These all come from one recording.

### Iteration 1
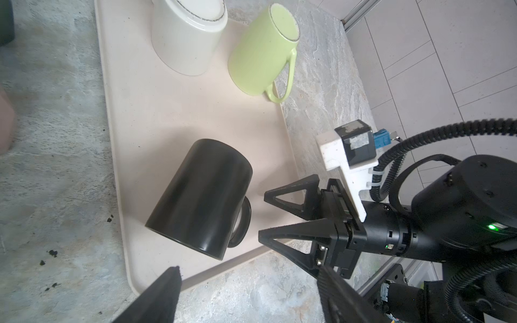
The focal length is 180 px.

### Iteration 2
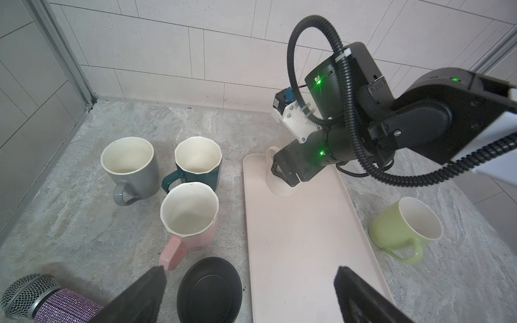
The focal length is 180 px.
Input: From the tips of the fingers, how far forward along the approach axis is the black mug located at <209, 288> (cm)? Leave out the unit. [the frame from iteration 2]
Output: 13.0
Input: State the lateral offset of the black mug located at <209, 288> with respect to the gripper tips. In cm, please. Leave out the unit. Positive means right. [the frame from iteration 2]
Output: -6.5
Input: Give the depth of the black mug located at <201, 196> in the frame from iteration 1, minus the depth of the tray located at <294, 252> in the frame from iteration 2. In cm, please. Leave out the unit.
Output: -20.3
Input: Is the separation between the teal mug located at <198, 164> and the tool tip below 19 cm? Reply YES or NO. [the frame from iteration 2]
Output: NO
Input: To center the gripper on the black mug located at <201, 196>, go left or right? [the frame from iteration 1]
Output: left
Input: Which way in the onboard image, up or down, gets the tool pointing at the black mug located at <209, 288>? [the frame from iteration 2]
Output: down
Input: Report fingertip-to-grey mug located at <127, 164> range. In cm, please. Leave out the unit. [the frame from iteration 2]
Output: 35.8
